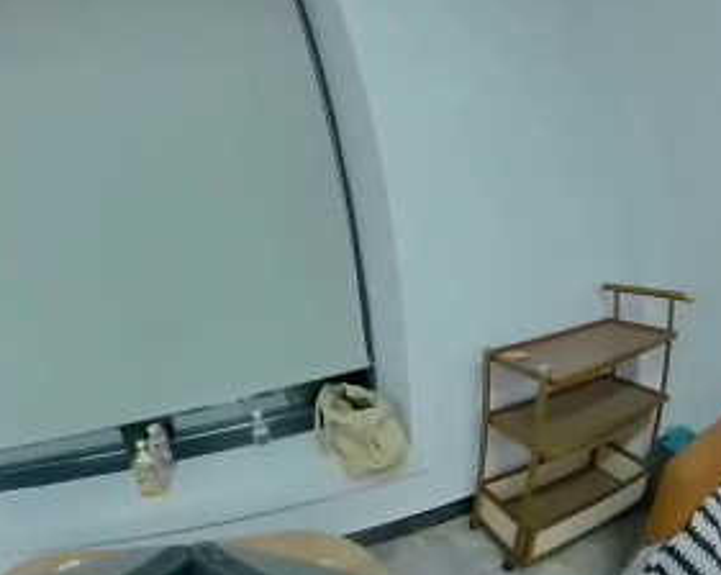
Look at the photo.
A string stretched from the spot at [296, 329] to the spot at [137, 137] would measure 3ft.
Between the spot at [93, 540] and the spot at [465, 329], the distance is 5ft.
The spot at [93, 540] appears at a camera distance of 3ft.
